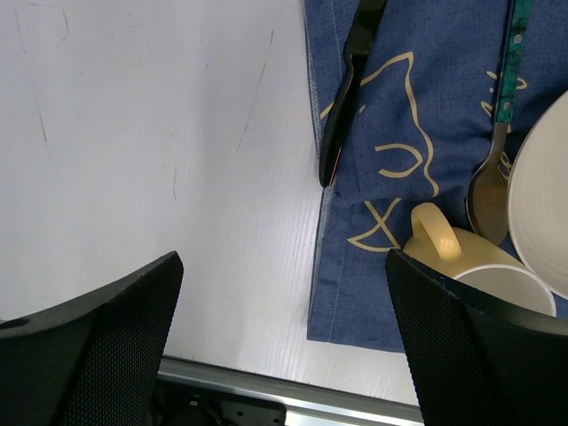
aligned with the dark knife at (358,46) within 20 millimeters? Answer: no
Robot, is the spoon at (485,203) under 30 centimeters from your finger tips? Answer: yes
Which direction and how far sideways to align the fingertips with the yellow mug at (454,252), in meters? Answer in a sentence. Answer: Measured sideways from the fingers, the position of the yellow mug at (454,252) is 0.11 meters right.
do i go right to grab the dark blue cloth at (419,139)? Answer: yes
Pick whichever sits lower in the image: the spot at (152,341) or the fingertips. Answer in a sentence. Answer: In the image, the spot at (152,341) appears lower than the fingertips.
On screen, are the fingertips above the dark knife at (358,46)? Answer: No.
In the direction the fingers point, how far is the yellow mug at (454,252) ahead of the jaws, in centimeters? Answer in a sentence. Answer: Only counting the approach direction, the yellow mug at (454,252) is forward of the fingertip plane by 4 centimeters.
